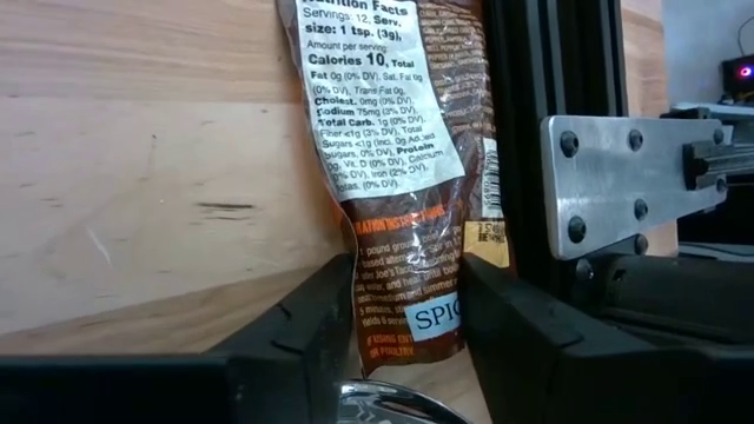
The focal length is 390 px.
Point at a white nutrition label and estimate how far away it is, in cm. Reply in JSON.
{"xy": [389, 154], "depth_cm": 11.4}
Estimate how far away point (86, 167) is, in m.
0.080
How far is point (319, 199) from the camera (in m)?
0.111
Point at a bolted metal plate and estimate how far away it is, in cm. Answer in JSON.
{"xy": [610, 176], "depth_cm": 15.8}
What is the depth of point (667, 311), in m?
0.109
